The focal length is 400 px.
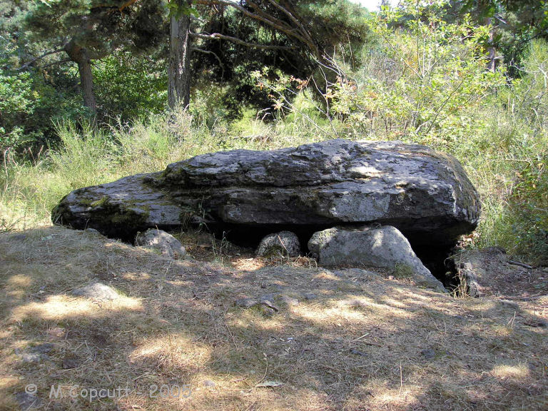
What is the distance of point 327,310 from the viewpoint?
269 centimetres

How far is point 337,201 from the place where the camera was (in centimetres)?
407

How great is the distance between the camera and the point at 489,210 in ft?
17.4

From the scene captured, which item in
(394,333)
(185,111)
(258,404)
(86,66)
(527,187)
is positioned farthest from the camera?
(86,66)

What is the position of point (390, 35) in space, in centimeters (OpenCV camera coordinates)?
(209, -305, 715)

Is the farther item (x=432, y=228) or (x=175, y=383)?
(x=432, y=228)

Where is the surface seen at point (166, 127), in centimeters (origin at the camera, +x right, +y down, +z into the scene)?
(-180, -131, 667)

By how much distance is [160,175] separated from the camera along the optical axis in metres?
5.04

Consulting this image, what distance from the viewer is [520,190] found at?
5.44 m

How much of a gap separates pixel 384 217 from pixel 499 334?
1.77 m

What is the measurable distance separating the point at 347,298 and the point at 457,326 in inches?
28.9

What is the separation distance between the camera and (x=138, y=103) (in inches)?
497

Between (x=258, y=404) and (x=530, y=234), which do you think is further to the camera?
(x=530, y=234)

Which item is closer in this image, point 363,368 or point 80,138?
point 363,368

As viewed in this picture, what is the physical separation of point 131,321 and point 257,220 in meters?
2.14

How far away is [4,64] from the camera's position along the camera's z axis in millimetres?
8359

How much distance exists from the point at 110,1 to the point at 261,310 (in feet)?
23.7

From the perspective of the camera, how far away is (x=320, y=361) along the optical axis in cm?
209

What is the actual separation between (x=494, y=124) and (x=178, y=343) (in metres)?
6.66

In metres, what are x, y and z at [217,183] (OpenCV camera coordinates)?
(-0.63, -0.25, 4.49)

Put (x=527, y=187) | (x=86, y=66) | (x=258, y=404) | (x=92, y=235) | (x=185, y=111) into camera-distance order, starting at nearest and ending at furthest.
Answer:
(x=258, y=404) → (x=92, y=235) → (x=527, y=187) → (x=185, y=111) → (x=86, y=66)

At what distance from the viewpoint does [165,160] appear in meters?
6.36

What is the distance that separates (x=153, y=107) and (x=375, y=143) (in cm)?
962
